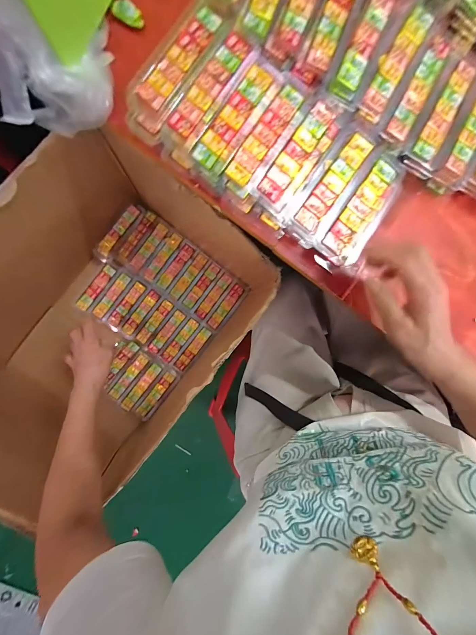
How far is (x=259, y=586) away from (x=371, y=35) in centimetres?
52.5

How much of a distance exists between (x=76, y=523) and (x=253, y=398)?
0.292 metres

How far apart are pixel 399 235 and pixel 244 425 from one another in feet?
1.242

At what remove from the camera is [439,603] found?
0.488ft

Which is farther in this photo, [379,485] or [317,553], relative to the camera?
[379,485]

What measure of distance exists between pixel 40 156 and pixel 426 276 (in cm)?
50.0

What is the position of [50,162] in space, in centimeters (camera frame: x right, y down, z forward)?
(-27.3, -22.3, 39.9)

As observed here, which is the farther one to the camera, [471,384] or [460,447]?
[460,447]

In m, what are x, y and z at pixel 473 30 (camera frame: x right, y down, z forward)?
(0.278, -0.337, 0.338)

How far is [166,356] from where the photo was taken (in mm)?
656

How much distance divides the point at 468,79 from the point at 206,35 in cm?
30.5

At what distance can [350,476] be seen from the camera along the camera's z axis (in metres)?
0.242

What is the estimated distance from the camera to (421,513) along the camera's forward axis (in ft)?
0.640

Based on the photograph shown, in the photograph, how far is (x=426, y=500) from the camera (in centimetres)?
19.9

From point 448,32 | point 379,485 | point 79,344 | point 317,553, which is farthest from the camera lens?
point 79,344

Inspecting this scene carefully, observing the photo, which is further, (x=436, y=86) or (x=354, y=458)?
(x=436, y=86)

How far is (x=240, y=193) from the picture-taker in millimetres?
316

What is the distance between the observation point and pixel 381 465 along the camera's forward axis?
24.1cm

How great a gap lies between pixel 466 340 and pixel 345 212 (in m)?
0.253

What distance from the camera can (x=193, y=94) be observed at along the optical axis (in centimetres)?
30.2

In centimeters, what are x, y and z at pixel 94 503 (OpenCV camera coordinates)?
(-18.7, 24.3, 33.9)

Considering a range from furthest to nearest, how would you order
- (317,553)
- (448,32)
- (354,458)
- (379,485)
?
(448,32)
(354,458)
(379,485)
(317,553)

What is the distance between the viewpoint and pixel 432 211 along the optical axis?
1.212 feet
